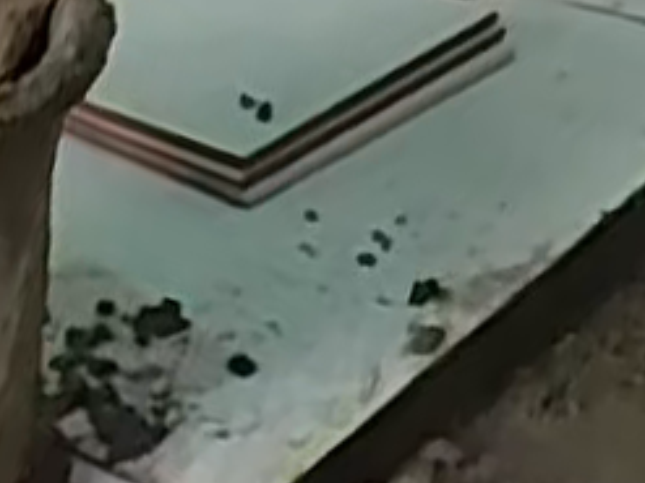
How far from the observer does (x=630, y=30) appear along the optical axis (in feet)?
3.568

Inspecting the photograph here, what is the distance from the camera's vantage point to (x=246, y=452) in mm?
733

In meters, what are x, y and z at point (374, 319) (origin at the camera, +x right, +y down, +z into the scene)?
(0.023, 0.036, 0.818)

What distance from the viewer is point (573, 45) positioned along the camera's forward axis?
1076 mm

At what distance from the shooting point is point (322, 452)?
0.735m

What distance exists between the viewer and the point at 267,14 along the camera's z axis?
3.944 feet

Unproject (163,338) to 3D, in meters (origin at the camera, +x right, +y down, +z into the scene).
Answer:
(-0.073, 0.044, 0.818)

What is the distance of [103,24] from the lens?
0.640 m

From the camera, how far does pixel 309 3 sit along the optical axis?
1188mm

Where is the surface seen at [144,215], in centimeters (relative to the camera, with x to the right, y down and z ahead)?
(-8.9, -1.3, 89.8)

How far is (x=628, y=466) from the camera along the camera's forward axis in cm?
80.3

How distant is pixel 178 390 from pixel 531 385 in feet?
0.543

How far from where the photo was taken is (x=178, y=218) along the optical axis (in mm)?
902

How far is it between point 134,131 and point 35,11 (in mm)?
272

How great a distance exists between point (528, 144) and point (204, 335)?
0.234 meters

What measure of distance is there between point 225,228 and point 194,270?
1.77 inches

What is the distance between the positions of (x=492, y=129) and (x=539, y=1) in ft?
0.655
